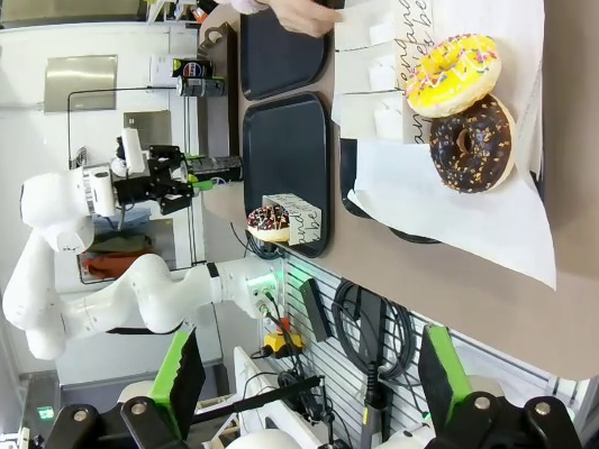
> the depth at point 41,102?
366.4cm
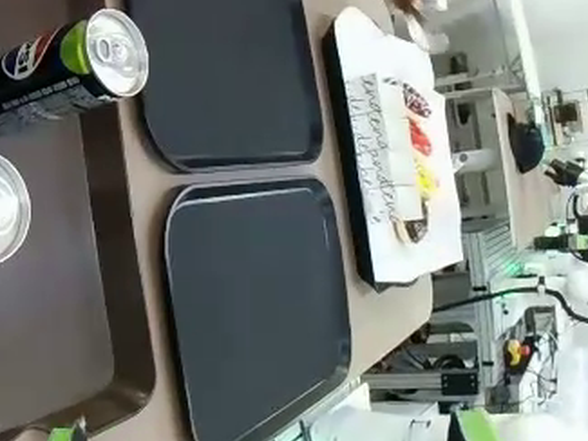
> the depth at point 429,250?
104.9cm
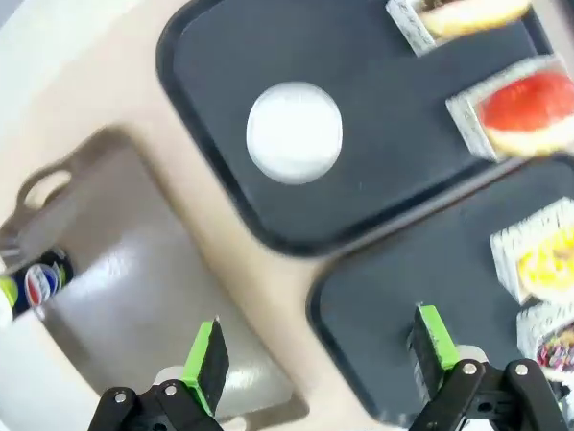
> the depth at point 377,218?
31.0cm
